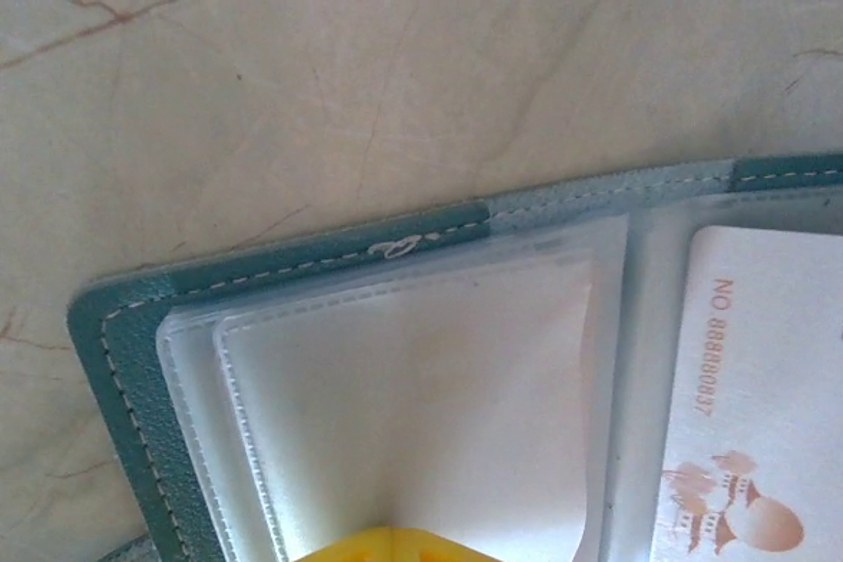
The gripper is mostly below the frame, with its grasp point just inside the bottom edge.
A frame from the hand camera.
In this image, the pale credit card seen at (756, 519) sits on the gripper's right.
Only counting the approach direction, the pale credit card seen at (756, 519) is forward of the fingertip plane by 0.3 in.
